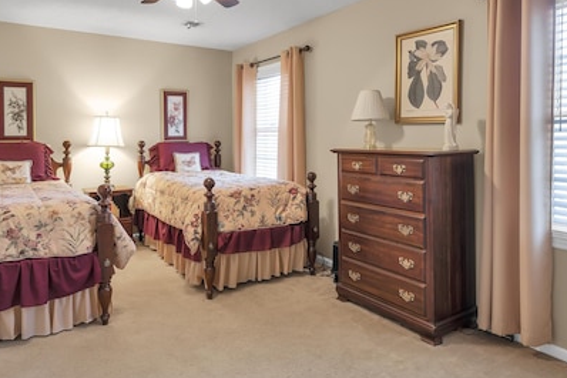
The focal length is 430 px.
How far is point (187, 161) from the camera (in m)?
5.25
